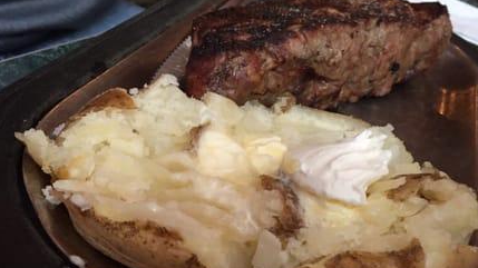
Question: Tell me: the dollop of sour cream at (342, 166) or the grilled steak at (315, 47), which is nearer the camera?
Answer: the dollop of sour cream

